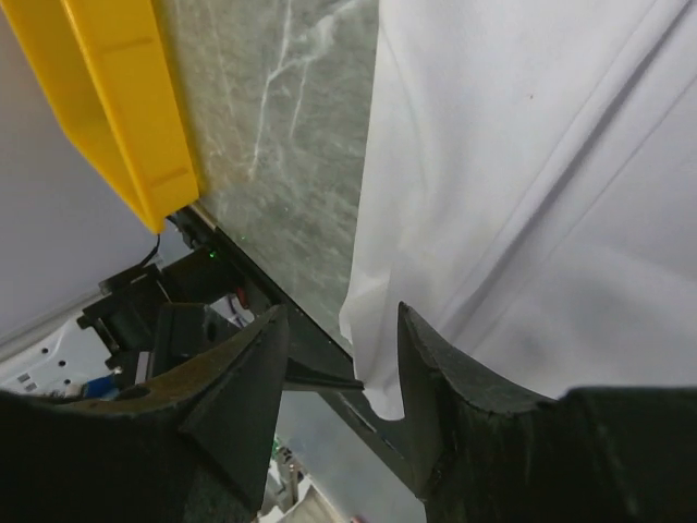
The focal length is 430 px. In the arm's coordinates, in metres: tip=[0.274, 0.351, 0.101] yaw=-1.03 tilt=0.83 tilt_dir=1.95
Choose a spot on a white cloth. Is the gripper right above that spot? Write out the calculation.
White cloth: at (528, 209)
Where the gripper would land: (486, 211)
Error right in the picture ≈ 0.018 m
Error up in the picture ≈ 0.011 m
Picture right, in the arm's axes = (cos(yaw), sin(yaw)) = (cos(-1.03), sin(-1.03)) = (0.515, -0.857)
Picture up, in the arm's axes = (-sin(yaw), cos(yaw)) = (0.857, 0.515)
Move = error right · picture right + error up · picture up = 0.018 · (0.515, -0.857) + 0.011 · (0.857, 0.515) = (0.019, -0.010) m
Target = tip + move = (0.274, 0.351) + (0.019, -0.010) = (0.293, 0.341) m
Length of the move = √(0.019² + (-0.010)²) = 0.021 m
Lined up (within 0.02 m)? 0.021 ≥ 0.02, so no
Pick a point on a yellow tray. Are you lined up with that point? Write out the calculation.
Yellow tray: at (95, 53)
Where the gripper would land: (486, 211)
Error right in the picture ≈ -0.293 m
Error up in the picture ≈ 0.016 m
Picture right, in the arm's axes = (cos(yaw), sin(yaw)) = (cos(-1.03), sin(-1.03)) = (0.515, -0.857)
Picture up, in the arm's axes = (-sin(yaw), cos(yaw)) = (0.857, 0.515)
Move = error right · picture right + error up · picture up = -0.293 · (0.515, -0.857) + 0.016 · (0.857, 0.515) = (-0.137, 0.259) m
Target = tip + move = (0.274, 0.351) + (-0.137, 0.259) = (0.137, 0.610) m
Length of the move = √((-0.137)² + 0.259²) = 0.293 m
Lined up (within 0.02 m)? 0.293 ≥ 0.02, so no
